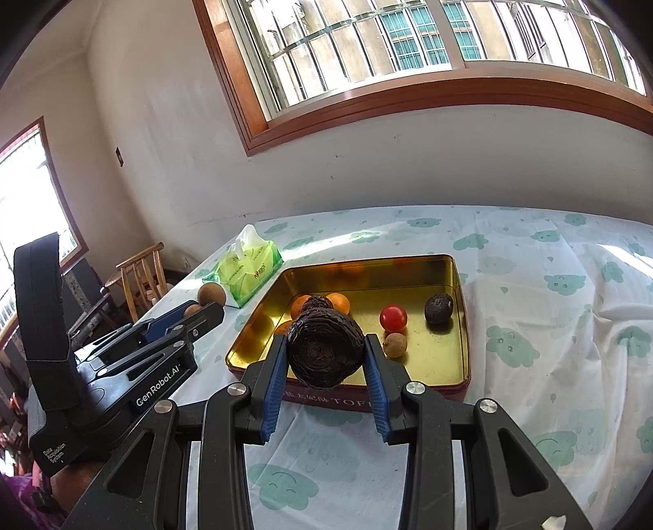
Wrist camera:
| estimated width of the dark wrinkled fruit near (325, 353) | 1.5 in. |
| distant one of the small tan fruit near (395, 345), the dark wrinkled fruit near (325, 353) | The small tan fruit. |
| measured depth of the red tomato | 10.2 in. |
